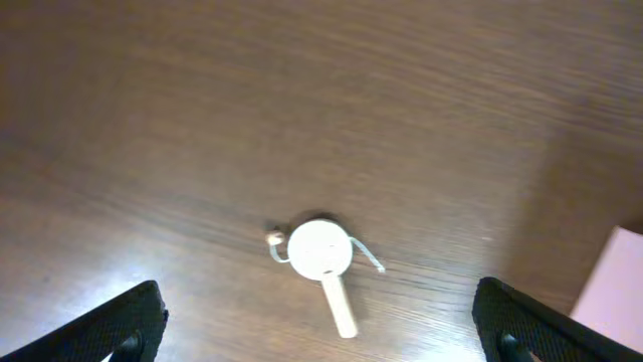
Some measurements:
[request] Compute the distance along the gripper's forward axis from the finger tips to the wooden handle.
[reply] ~13.3 cm.
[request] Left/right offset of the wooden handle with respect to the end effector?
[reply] 0.8 cm to the right.
